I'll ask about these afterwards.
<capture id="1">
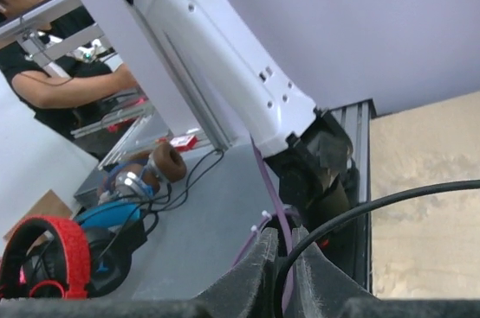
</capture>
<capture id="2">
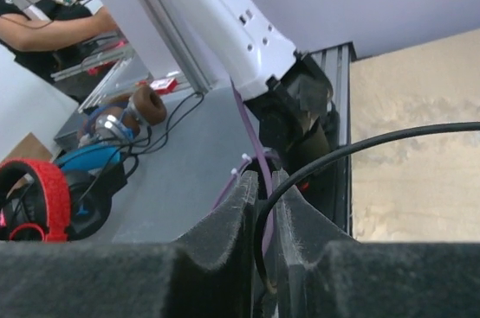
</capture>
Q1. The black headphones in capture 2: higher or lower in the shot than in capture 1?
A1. higher

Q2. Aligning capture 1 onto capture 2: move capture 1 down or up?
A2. up

